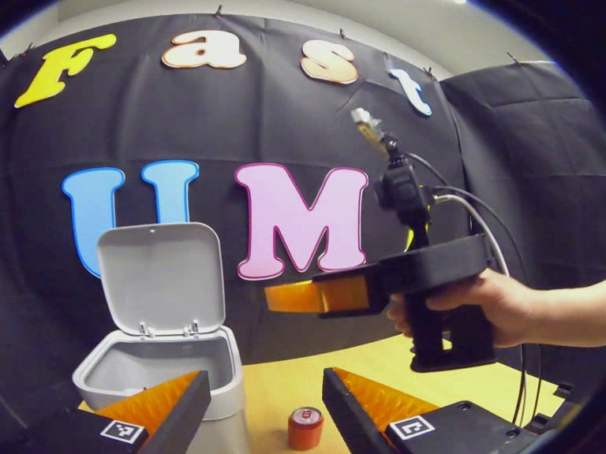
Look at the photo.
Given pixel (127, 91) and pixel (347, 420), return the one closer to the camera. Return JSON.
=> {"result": "pixel (347, 420)"}
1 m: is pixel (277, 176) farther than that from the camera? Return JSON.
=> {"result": false}
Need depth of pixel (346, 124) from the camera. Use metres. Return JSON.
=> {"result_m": 0.673}
